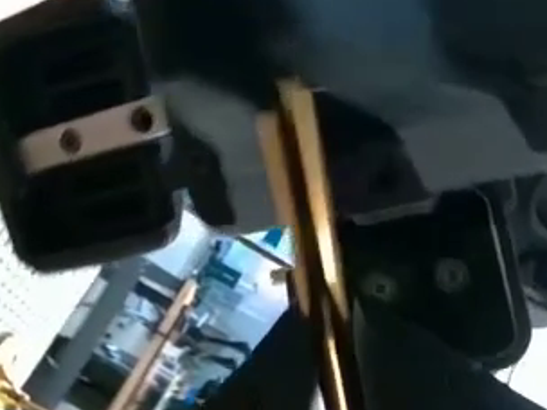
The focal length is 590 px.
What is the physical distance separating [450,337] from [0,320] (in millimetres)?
292

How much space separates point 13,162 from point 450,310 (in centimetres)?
11.2

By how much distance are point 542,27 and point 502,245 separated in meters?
0.063

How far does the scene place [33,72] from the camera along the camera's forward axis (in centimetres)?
14.1

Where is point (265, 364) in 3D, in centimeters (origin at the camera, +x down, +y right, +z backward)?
(2.1, -0.1, -7.5)

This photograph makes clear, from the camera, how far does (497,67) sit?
0.097 meters

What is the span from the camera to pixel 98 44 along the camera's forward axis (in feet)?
0.456

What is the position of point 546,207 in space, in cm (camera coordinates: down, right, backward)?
(0.1, 8.7, -18.3)

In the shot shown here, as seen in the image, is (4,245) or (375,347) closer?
(375,347)

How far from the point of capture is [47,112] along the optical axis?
142 millimetres

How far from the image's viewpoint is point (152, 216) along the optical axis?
0.474 ft

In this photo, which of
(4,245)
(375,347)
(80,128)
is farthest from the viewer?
(4,245)

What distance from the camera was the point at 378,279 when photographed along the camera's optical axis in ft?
0.485

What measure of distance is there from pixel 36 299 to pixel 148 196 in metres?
0.281

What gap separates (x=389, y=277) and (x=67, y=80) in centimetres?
9.2

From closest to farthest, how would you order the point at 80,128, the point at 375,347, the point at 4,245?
the point at 375,347
the point at 80,128
the point at 4,245

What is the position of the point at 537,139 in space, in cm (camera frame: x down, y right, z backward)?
(-1.2, 4.7, -10.2)

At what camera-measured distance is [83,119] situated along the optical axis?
13.7cm

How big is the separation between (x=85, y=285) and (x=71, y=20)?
372 mm

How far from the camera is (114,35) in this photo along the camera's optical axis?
13.9 cm

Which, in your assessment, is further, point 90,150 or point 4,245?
point 4,245

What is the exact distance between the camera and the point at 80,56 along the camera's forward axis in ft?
0.459
